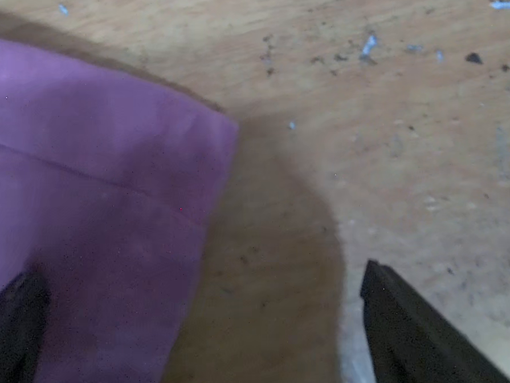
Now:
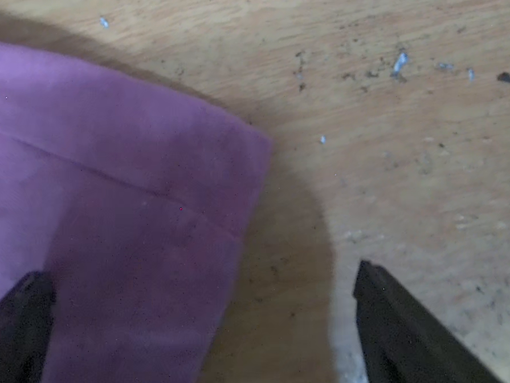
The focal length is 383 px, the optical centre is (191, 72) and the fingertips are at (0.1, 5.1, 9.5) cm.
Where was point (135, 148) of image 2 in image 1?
[95, 138]
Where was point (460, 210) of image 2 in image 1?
[431, 192]
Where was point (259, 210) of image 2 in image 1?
[227, 198]
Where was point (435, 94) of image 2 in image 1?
[404, 76]
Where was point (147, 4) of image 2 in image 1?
out of view
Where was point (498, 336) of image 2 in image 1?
[469, 317]
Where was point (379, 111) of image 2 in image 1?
[348, 95]
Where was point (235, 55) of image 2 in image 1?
[201, 41]
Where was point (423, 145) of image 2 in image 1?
[392, 128]
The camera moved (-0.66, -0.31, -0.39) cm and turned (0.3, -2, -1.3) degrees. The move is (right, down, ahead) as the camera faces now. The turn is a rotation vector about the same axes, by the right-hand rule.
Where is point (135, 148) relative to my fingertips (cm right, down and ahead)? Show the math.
Match in image 1: (95, 138)
Lens distortion: small
With the camera's turn undone = (95, 138) rotated by (-0.3, 2, 1.3) degrees = (108, 137)
Parallax in x = 108 − 135 = -27 px
Pixels from centre = 108 − 191 = -83 px
Depth = (focal length × move right − pixels from centre × move ahead) ÷ parallax = (383 × (-0.66) − (-83) × (-0.39)) ÷ (-27) = (-252.78 − 32.37) ÷ (-27) = -285.15 ÷ (-27) = 10.6 cm
Right of the camera = (x − centre x) × depth ÷ focal length = (135 − 191) × 10.6 ÷ 383 = -1.5 cm
Down from the camera = (y − centre y) × depth ÷ focal length = (148 − 72) × 10.6 ÷ 383 = 2.1 cm
From the fingertips = (right, down, depth) − fingertips = (-1.5, 2.1, 10.6) − (0.1, 5.1, 9.5) = (-1.6, -3.0, 1.1) cm
Would closing now pinch that exact spot? no
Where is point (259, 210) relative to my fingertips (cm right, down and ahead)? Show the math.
Match in image 1: (227, 198)
Lens distortion: small
With the camera's turn undone = (227, 198) rotated by (-0.3, 2, 1.3) degrees = (238, 202)
Parallax in x = 238 − 259 = -21 px
Pixels from centre = 238 − 191 = 47 px
Depth = (focal length × move right − pixels from centre × move ahead) ÷ parallax = (383 × (-0.66) − 47 × (-0.39)) ÷ (-21) = (-252.78 − (-18.33)) ÷ (-21) = -234.45 ÷ (-21) = 11.2 cm
Right of the camera ≈ 2.0 cm
Down from the camera ≈ 3.7 cm
From the fingertips = (right, down, depth) − fingertips = (2.0, 3.7, 11.2) − (0.1, 5.1, 9.5) = (1.9, -1.4, 1.7) cm
Would closing now pinch that exact spot? no
